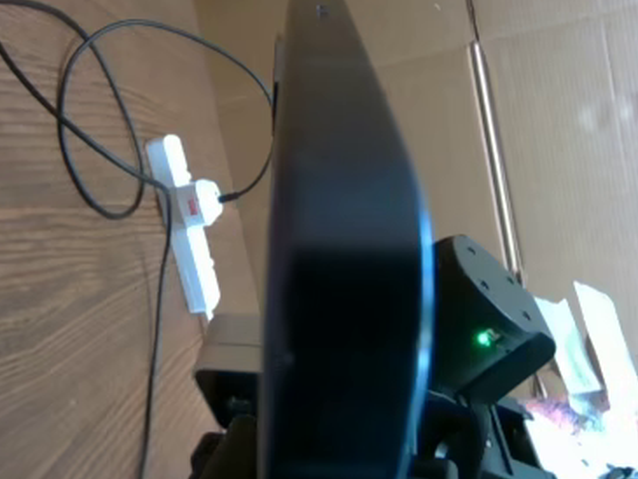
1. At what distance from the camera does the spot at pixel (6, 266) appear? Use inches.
It's roughly 13.6 in from the lens.
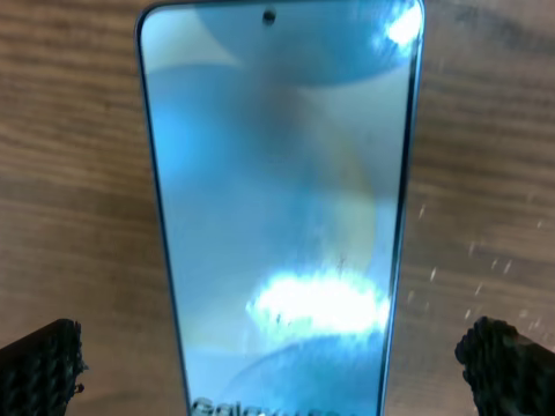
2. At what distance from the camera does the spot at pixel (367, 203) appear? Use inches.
It's roughly 4.5 in from the lens.
